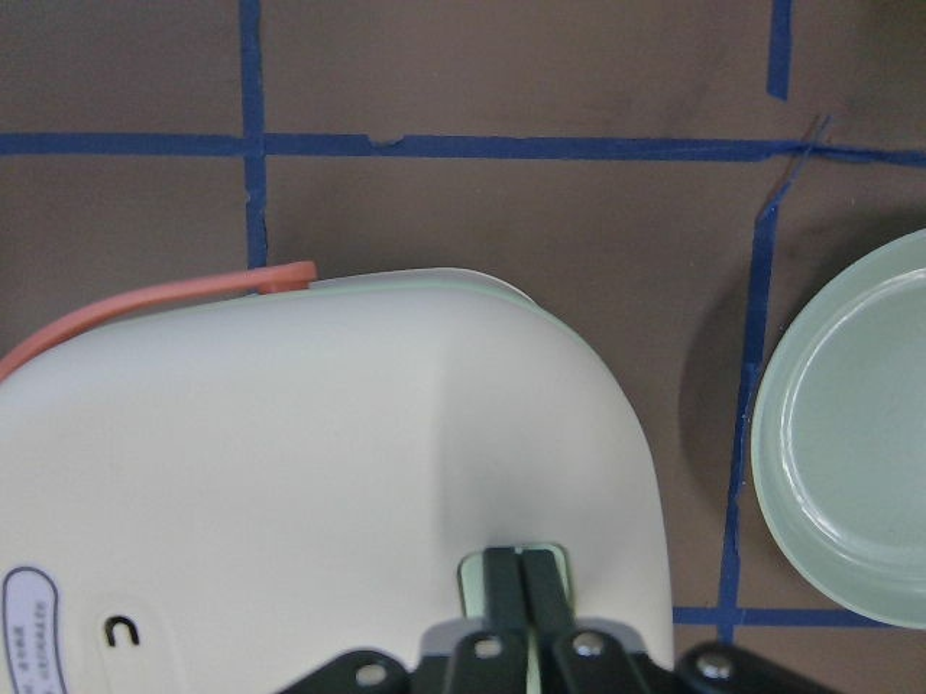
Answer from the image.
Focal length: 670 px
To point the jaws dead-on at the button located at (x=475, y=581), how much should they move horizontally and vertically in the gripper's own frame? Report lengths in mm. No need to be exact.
left: 10 millimeters; up: 4 millimeters

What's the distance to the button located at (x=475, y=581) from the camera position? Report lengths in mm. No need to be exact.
156 millimeters

